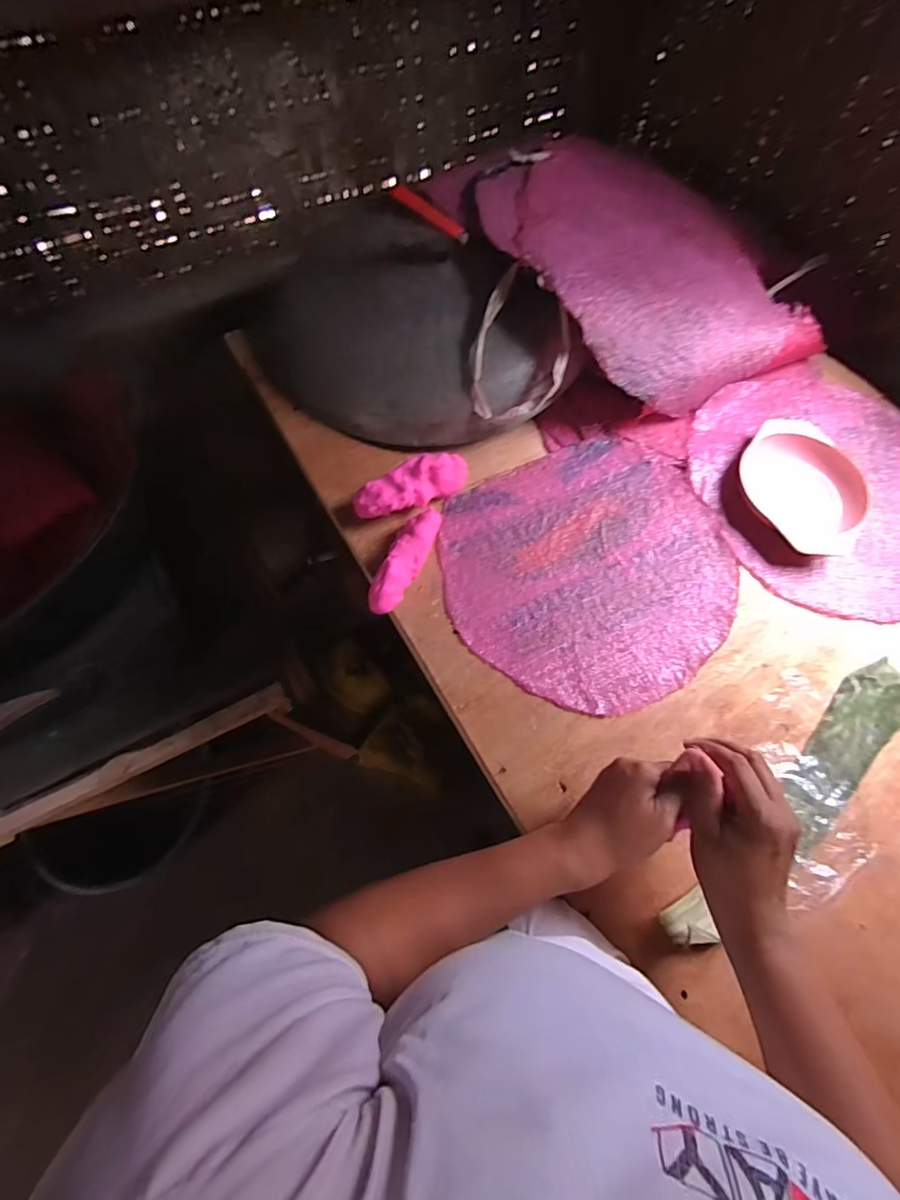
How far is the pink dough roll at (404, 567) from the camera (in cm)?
53.6
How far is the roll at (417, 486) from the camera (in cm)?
57.1
